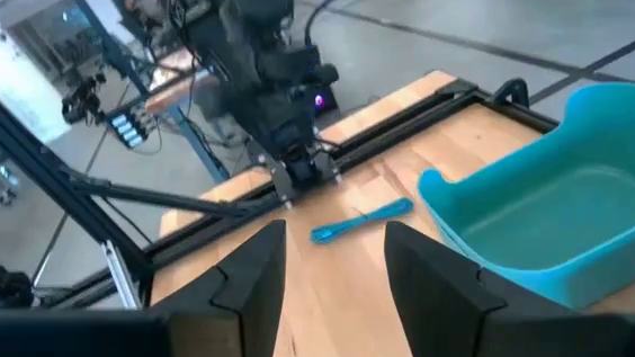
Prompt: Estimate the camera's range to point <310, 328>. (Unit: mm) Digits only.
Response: 479

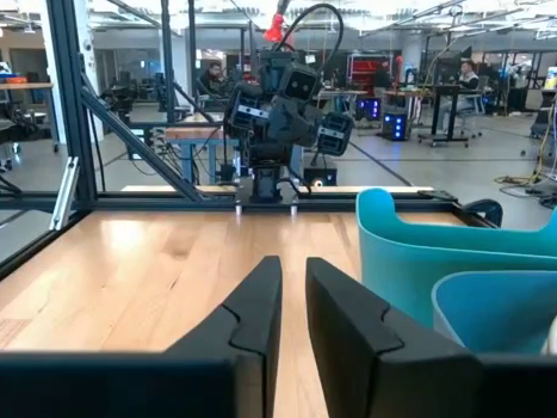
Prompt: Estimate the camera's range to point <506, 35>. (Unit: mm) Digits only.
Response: 5412

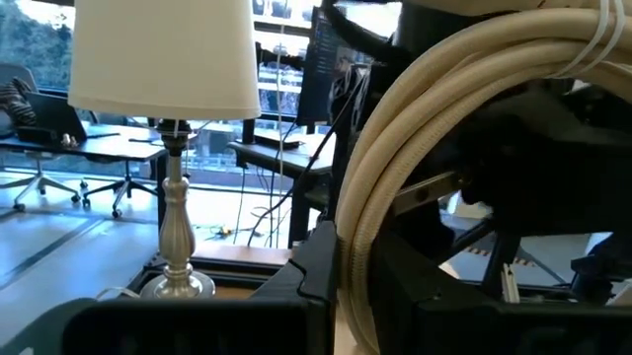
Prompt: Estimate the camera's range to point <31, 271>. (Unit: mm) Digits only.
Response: 1949

